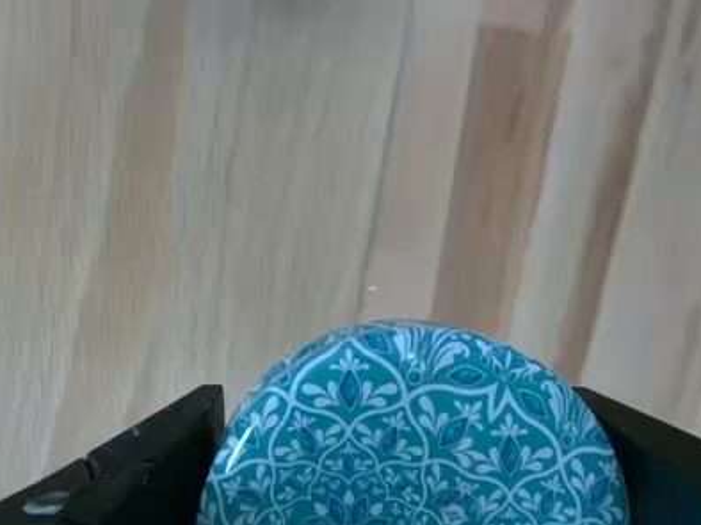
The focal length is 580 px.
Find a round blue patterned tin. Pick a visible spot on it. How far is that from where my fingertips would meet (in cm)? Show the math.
Where the fingertips would meet: at (397, 427), depth ≈ 11.0 cm
Round blue patterned tin: at (413, 516), depth ≈ 7.7 cm
Ahead = object depth - fingertip depth = 7.7 - 11.0 = -3.3 cm
Right of the fingertips ≈ -0.1 cm
Down from the fingertips ≈ 0.6 cm
Distance = √(ahead² + right² + down²) = √((-3.3)² + (-0.1)² + 0.6²) = 3.4 cm
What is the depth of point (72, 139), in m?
0.272
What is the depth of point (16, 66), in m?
0.262
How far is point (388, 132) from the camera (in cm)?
27.8
